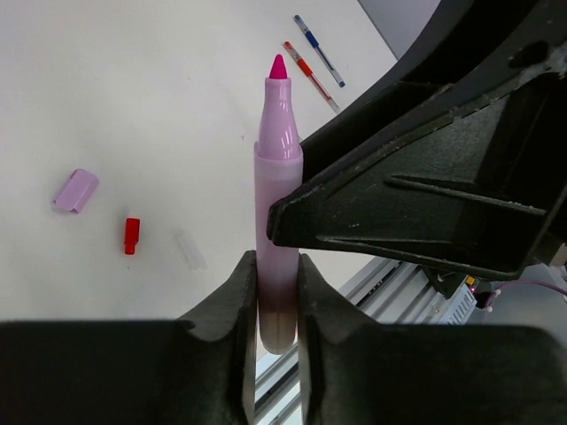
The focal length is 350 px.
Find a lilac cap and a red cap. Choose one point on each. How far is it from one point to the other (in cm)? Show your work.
Lilac cap: pixel (74, 190), depth ≈ 30.9 cm
Red cap: pixel (131, 235), depth ≈ 32.3 cm
Difference in the image plane ≈ 6.2 cm
Depth difference = 32.3 − 30.9 = 1.4 cm
Straight-line distance = √(difference in the image plane² + depth difference²) = √(6.2² + 1.4²) = 6.4 cm
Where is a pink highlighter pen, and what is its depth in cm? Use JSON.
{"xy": [274, 182], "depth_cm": 9.7}
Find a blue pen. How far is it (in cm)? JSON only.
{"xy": [319, 50], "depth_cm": 59.9}
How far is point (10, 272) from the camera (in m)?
0.28
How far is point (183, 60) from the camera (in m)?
0.44
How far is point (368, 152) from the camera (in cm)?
9.4
